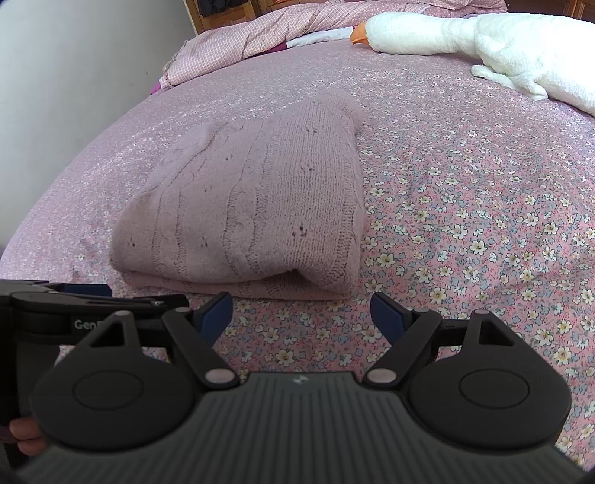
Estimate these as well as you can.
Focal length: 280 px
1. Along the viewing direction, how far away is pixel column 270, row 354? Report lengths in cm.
approximately 15.8 cm
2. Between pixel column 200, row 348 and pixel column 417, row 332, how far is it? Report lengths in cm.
approximately 6.5 cm
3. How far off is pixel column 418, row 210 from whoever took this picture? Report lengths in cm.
approximately 20.7 cm
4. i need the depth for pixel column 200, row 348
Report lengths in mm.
approximately 69 mm
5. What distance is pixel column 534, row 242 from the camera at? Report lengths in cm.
approximately 15.6 cm
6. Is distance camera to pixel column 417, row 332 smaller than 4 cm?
nope
